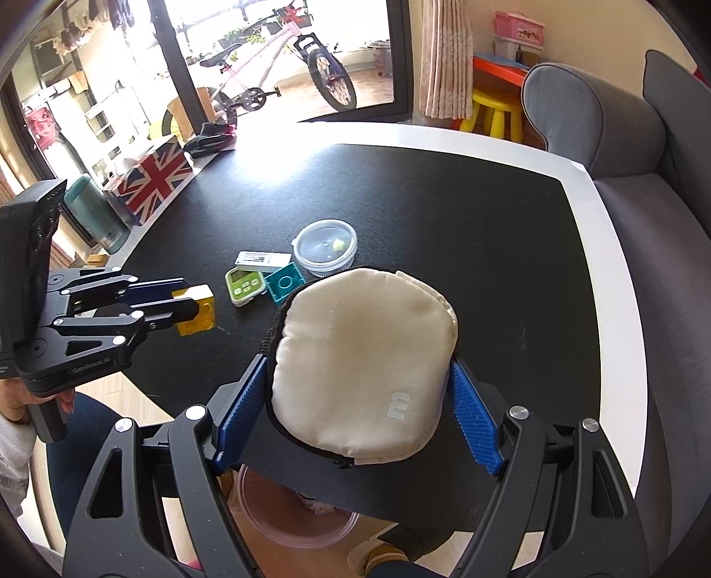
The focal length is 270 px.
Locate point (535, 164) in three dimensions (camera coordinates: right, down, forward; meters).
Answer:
(0.288, -0.197, 0.333)

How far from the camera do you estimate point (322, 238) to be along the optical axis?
0.859ft

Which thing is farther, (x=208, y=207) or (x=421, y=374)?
(x=208, y=207)

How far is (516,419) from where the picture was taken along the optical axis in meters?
0.066

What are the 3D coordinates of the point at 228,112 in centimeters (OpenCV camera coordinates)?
(-73.5, -101.9, 121.6)

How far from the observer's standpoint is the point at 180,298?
163 mm

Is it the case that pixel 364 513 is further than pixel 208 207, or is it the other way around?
pixel 208 207

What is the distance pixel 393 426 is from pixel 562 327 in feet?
0.673

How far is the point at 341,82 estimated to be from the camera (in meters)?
1.359

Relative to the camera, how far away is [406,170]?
0.343m

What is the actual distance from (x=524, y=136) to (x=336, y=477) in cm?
162.6

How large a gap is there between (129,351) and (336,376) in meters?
0.125

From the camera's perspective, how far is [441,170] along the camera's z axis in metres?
0.335

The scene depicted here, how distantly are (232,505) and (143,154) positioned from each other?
773mm

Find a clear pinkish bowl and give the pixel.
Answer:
(293, 511)

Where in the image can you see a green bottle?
(96, 216)

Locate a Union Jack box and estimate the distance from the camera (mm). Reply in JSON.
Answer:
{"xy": [151, 178], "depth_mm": 367}

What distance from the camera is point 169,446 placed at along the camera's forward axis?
54mm

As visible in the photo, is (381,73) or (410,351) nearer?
(410,351)

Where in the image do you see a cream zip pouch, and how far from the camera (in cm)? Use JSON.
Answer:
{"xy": [364, 374], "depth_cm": 10.3}

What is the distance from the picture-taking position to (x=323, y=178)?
35.4cm
